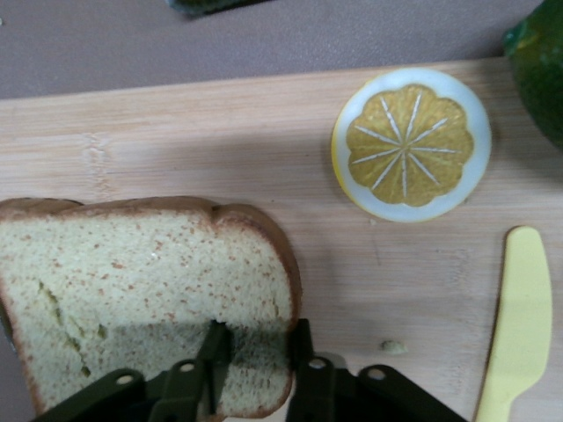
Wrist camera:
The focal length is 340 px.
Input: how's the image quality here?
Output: Slightly soft, dim and a bit grainy
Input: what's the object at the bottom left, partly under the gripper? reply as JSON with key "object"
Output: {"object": "slice of bread"}
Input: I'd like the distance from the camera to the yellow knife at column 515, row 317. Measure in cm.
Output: about 14.3 centimeters
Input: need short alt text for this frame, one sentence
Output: A robot gripper reaches over a slice of bread on a wooden board, with a lemon slice and a yellow knife nearby.
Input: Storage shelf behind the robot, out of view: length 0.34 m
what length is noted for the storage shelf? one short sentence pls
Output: The storage shelf is noted as 0.34 m long.
